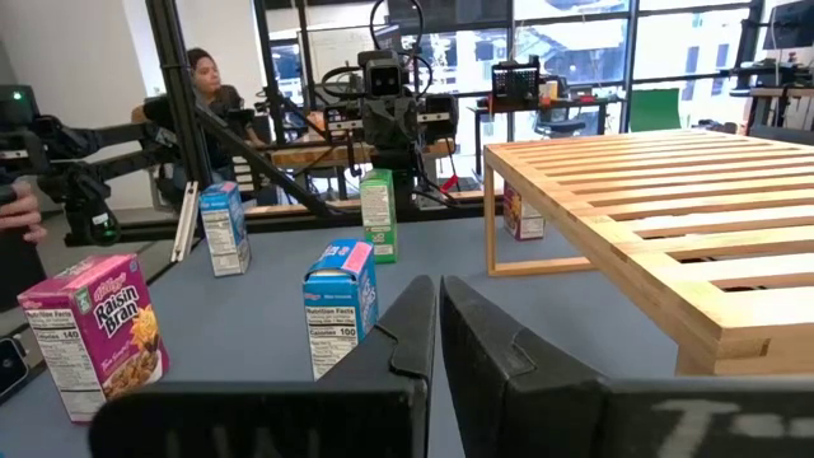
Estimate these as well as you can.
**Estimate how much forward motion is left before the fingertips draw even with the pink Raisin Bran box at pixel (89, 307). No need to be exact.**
Depth-wise, along the approach, the pink Raisin Bran box at pixel (89, 307) lies in front of the fingers by 0.17 m.

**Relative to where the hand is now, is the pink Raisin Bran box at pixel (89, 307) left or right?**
The pink Raisin Bran box at pixel (89, 307) lies to the gripper's left.

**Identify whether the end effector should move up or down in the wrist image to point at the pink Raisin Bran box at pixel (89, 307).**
Seen from the hand camera, aiming at the pink Raisin Bran box at pixel (89, 307) calls for a shift down.

